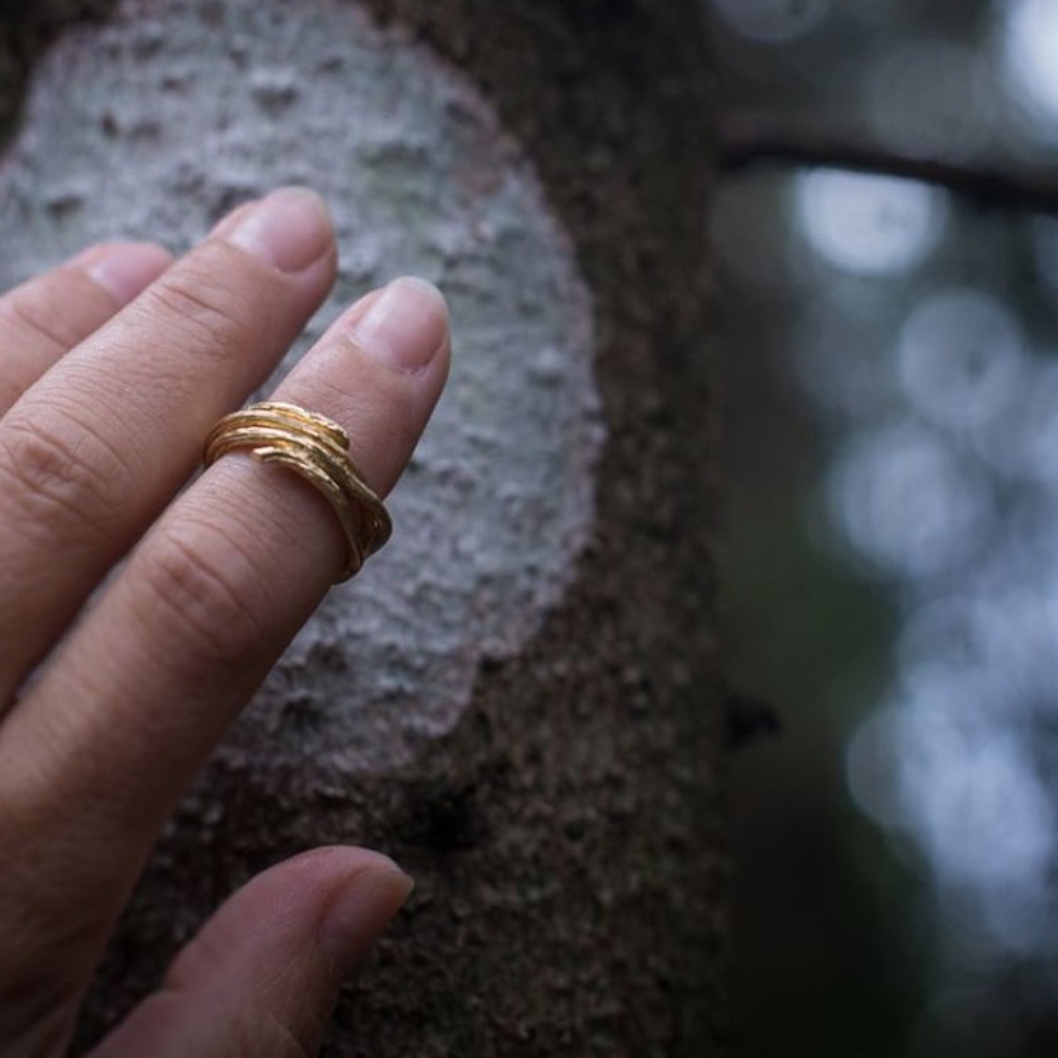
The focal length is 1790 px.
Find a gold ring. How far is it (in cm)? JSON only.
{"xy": [312, 464], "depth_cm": 19.0}
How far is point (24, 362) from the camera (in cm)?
21.8
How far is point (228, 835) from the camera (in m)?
0.216
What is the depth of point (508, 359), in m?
0.236
